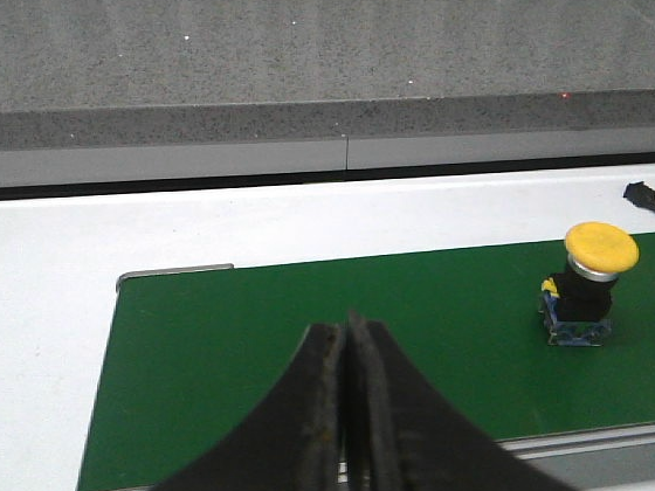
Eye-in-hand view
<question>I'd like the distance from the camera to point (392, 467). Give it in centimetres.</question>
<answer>6.8</answer>
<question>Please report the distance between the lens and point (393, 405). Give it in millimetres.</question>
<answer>80</answer>
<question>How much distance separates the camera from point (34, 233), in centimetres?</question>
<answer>53.9</answer>
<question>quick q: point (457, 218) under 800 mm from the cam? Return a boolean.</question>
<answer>true</answer>
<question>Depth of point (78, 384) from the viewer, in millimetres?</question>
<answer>419</answer>
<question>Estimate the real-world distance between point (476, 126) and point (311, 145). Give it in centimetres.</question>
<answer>16.5</answer>
